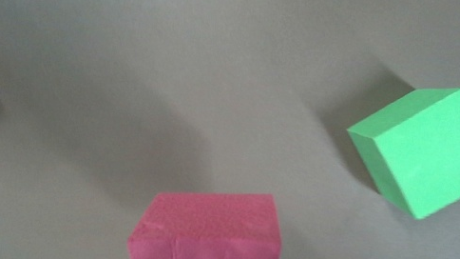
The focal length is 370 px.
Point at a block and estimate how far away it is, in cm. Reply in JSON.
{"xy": [428, 152], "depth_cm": 22.2}
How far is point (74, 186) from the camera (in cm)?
29.5
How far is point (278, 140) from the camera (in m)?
0.286
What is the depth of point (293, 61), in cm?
27.6
